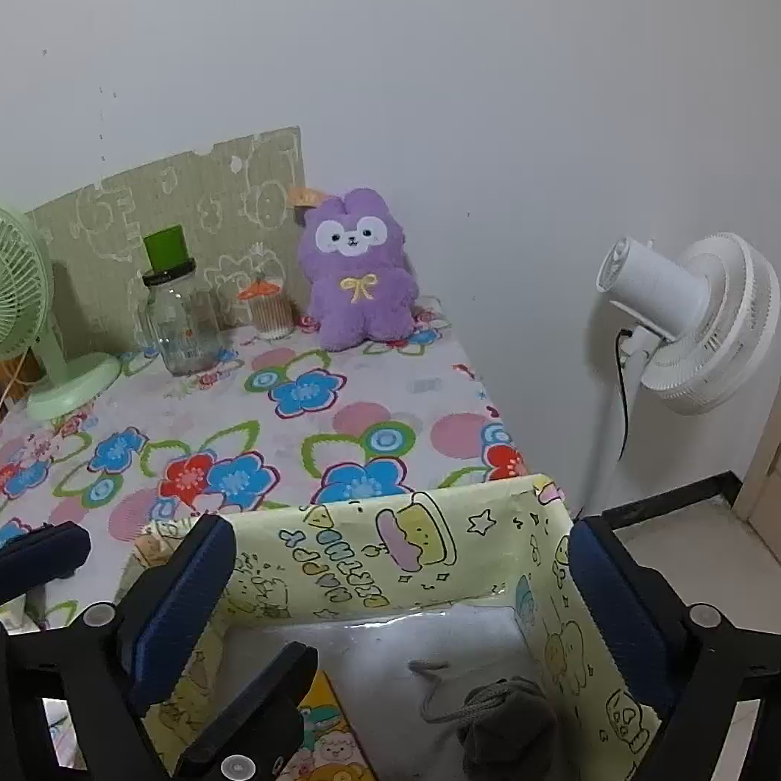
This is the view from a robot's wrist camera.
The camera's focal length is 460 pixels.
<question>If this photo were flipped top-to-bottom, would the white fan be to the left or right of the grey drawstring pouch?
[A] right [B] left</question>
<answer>[A]</answer>
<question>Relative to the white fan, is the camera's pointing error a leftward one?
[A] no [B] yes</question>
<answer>[B]</answer>
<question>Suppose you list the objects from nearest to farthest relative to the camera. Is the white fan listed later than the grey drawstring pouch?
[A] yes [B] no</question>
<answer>[A]</answer>
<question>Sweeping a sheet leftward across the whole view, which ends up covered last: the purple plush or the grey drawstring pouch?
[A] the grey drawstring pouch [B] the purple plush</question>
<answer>[B]</answer>
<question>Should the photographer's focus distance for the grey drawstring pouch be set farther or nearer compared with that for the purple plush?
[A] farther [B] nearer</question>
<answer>[B]</answer>
